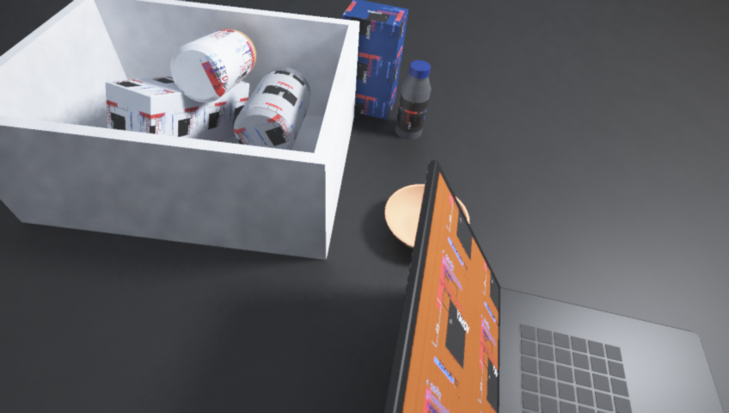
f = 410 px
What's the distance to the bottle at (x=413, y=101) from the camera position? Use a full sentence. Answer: In camera coordinates, the bottle at (x=413, y=101) has a depth of 63.3 centimeters.
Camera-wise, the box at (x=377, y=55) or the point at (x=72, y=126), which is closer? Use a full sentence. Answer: When the box at (x=377, y=55) and the point at (x=72, y=126) are compared by distance to the camera, the closer is the point at (x=72, y=126).
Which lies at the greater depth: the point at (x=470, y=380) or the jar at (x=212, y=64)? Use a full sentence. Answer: Depth comparison of the point at (x=470, y=380) and the jar at (x=212, y=64): the farther is the jar at (x=212, y=64).
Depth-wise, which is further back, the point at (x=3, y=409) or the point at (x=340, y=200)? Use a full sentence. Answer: Of the two, the point at (x=3, y=409) and the point at (x=340, y=200), the farther is the point at (x=340, y=200).
